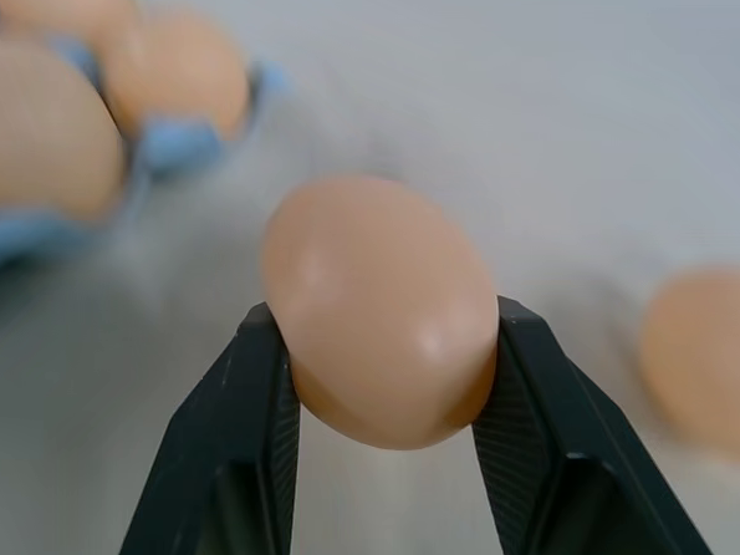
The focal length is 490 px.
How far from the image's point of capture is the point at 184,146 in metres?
0.141

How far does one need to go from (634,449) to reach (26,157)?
133 mm

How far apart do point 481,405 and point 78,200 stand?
108 millimetres

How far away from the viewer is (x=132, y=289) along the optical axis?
5.19 inches

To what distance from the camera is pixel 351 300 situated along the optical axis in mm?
71

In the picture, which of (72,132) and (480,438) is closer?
(480,438)

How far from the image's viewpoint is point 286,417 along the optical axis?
6.8 cm

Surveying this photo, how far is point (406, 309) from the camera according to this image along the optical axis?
0.229 ft

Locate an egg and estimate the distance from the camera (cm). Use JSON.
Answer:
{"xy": [382, 309], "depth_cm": 7.0}

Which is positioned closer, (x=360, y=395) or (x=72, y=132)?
(x=360, y=395)

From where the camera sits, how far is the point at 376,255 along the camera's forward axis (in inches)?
2.89

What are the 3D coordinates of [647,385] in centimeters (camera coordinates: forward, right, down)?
(13.7, 7.7, 3.0)

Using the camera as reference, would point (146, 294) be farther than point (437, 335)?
Yes

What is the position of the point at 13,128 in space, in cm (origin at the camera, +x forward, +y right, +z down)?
(11.0, -8.3, -3.5)

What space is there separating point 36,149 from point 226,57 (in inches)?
2.41

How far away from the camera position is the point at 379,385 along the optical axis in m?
0.069

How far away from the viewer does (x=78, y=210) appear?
0.121 metres

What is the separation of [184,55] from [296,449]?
11.7 cm
